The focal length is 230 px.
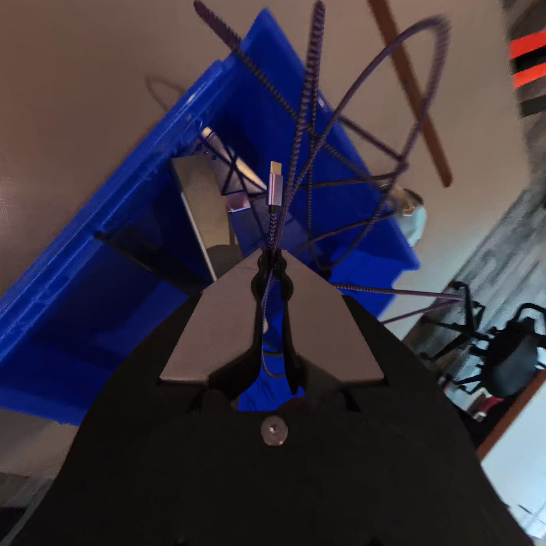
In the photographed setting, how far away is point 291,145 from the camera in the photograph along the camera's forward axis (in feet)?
0.589

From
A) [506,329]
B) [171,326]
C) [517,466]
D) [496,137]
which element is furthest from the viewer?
[506,329]

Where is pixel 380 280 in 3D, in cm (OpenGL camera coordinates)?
(10.6, -0.7, -22.4)

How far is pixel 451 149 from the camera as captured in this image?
1.056 feet

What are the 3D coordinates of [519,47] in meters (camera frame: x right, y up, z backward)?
(1.093, 0.997, -1.015)

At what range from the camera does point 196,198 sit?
14.5cm

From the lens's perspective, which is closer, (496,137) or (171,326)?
(171,326)

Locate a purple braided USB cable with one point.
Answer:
(307, 118)

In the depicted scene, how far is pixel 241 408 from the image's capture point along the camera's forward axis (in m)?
0.225

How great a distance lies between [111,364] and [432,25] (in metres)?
0.493

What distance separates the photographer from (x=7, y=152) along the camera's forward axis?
16.1 cm

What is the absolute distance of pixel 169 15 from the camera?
0.173m

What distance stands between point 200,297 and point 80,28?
215mm

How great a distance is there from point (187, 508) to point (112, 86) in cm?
24.8

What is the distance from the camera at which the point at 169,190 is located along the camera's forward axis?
0.203 metres

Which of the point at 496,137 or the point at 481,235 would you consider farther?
the point at 481,235

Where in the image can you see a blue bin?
[124, 206]

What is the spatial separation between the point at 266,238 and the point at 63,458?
315mm

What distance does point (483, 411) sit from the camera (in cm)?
244.8
